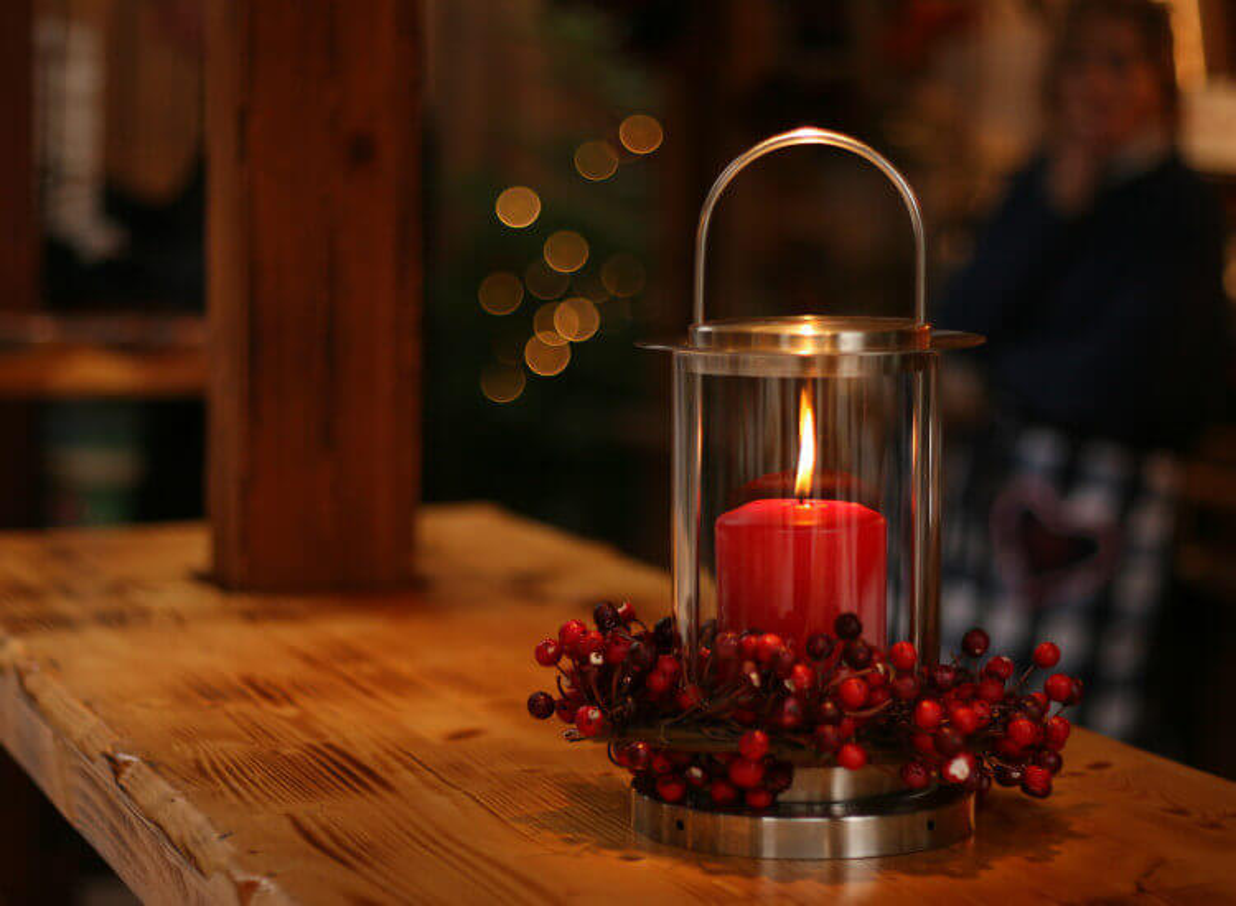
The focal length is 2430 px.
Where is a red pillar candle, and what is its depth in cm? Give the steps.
Position in the image: (801, 567)
Opposite edges: (717, 567), (884, 569)
Apparent size = sqrt((884 - 717)**2 + (569 - 567)**2) = 167 px
Actual size ~ 7.0 cm
Depth = focal length * actual size / apparent size = 2430 * 7.0 / 167 = 101.9 cm
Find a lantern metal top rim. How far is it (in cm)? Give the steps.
Position in the image: (818, 338)
Opposite edges: (640, 345), (979, 338)
Apparent size = sqrt((979 - 640)**2 + (345 - 338)**2) = 339 px
Actual size ~ 14.3 cm
Depth = focal length * actual size / apparent size = 2430 * 14.3 / 339 = 102.5 cm
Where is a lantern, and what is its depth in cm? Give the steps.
Position in the image: (806, 524)
Opposite edges: (801, 129), (816, 855)
Apparent size = sqrt((816 - 801)**2 + (855 - 129)**2) = 726 px
Actual size ~ 30.9 cm
Depth = focal length * actual size / apparent size = 2430 * 30.9 / 726 = 103.4 cm
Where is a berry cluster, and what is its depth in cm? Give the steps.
Position in the image: (800, 710)
Opposite edges: (533, 695), (1067, 725)
Apparent size = sqrt((1067 - 533)**2 + (725 - 695)**2) = 535 px
Actual size ~ 22.4 cm
Depth = focal length * actual size / apparent size = 2430 * 22.4 / 535 = 101.7 cm
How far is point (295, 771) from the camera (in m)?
1.128
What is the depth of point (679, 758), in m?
1.029
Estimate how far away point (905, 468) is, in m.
1.052
